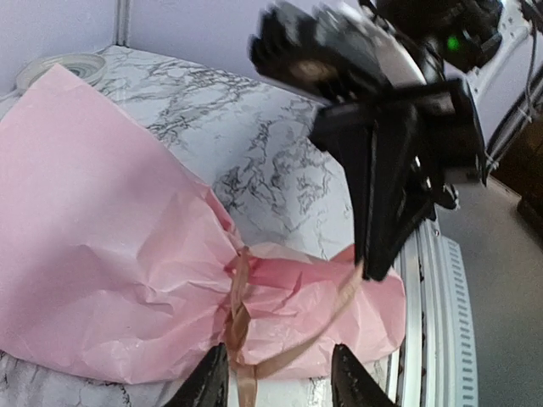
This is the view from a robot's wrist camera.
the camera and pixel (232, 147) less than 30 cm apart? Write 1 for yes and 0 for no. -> 0
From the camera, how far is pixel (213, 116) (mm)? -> around 424 mm
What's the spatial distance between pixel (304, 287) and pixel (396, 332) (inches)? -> around 3.4 in
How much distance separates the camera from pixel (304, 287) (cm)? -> around 21.7 cm
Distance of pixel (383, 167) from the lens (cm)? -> around 13.2 cm
